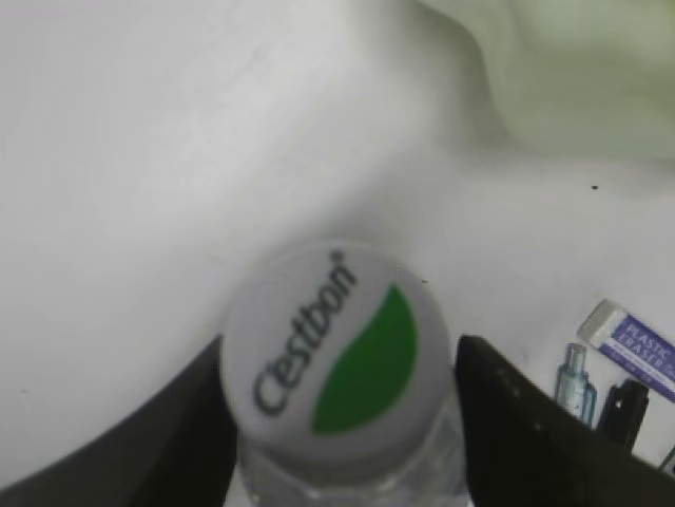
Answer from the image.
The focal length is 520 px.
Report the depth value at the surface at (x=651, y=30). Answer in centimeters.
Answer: 19.6
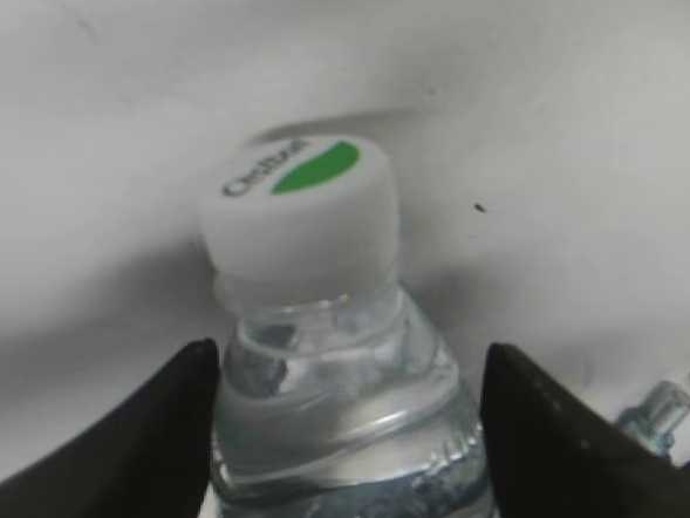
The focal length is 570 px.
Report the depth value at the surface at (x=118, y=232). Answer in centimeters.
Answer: 12.5
